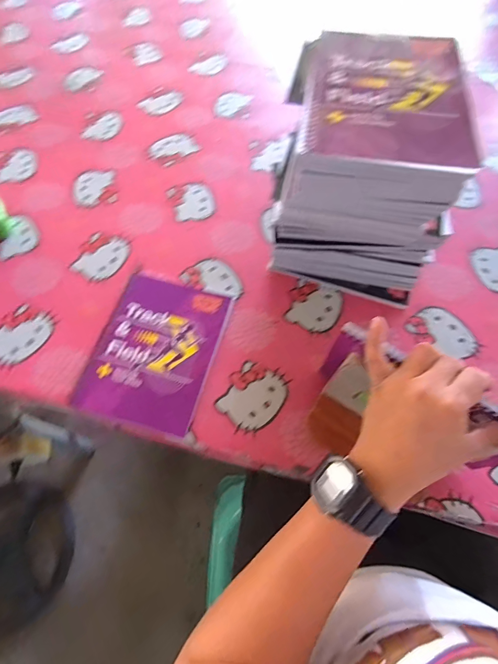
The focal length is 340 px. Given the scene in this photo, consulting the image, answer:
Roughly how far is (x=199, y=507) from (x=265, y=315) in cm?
91.2

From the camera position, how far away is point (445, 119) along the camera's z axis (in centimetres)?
29.5

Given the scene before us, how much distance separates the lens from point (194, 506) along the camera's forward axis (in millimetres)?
1129

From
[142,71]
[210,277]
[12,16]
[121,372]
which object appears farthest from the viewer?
[12,16]

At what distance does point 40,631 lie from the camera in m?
0.99

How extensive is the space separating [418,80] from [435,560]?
538mm

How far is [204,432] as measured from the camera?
1.332 feet

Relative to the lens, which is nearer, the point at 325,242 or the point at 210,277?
the point at 325,242

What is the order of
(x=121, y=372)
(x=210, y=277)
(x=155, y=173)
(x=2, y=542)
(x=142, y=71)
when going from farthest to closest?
(x=2, y=542) → (x=142, y=71) → (x=155, y=173) → (x=210, y=277) → (x=121, y=372)

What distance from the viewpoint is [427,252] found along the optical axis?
439 mm

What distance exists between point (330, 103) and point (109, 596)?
4.339ft

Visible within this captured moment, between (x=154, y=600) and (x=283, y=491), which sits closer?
(x=283, y=491)

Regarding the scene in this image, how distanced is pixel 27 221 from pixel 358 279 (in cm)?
50.7

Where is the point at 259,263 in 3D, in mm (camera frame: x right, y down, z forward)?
(16, -100, 504)

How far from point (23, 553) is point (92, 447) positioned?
34.6 cm

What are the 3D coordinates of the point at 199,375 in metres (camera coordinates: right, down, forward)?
(-0.062, 0.055, 0.429)

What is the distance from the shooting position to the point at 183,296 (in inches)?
18.73

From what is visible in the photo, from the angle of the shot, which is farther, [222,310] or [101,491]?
[101,491]

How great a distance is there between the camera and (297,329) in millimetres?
463

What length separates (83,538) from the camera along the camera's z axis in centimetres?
107.8

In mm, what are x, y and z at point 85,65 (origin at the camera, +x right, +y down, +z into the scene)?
(-341, -556, 716)

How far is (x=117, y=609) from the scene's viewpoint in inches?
40.05

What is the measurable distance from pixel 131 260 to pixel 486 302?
0.50 meters
